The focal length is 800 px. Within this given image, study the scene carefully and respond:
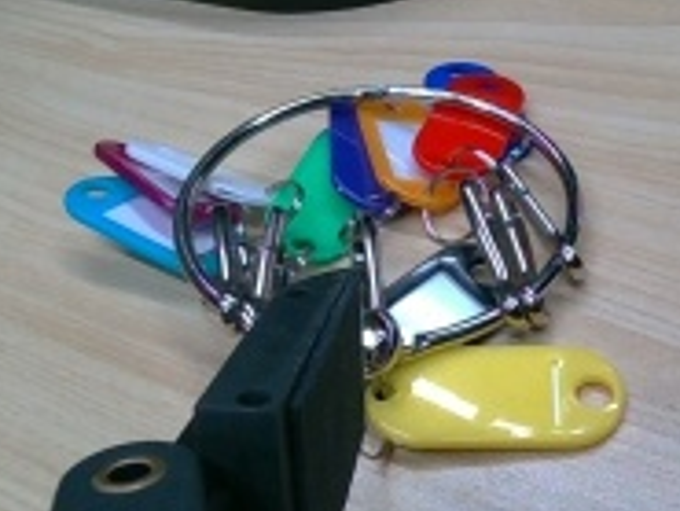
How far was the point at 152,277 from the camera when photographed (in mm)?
198

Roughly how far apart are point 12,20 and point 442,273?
8.88 inches

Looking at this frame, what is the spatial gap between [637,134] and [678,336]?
0.07m

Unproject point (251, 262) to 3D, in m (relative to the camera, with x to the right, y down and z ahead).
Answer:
(-0.018, 0.002, 0.175)

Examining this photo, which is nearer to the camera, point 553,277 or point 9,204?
point 553,277

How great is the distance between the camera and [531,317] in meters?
0.15

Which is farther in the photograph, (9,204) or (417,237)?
(9,204)

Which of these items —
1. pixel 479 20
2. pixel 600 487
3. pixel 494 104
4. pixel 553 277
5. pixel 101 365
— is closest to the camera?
pixel 600 487

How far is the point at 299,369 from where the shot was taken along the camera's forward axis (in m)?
0.08

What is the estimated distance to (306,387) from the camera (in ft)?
0.25

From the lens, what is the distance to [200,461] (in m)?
0.07

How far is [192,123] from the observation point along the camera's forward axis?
244mm

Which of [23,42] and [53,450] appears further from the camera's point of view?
[23,42]

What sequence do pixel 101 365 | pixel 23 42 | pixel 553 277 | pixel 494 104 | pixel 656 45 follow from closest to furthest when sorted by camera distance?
pixel 553 277
pixel 101 365
pixel 494 104
pixel 656 45
pixel 23 42

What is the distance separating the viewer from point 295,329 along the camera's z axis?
0.292 ft

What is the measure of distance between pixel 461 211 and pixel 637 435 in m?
0.07

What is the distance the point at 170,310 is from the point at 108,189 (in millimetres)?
38

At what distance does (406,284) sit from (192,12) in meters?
0.17

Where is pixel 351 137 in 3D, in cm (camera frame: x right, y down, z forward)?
(0.4, -2.9, 20.3)

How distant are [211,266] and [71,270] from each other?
4.6 cm

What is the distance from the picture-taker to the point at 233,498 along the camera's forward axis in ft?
0.24

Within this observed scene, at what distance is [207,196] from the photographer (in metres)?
0.19

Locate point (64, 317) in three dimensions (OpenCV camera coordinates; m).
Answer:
(-0.061, 0.015, 0.195)
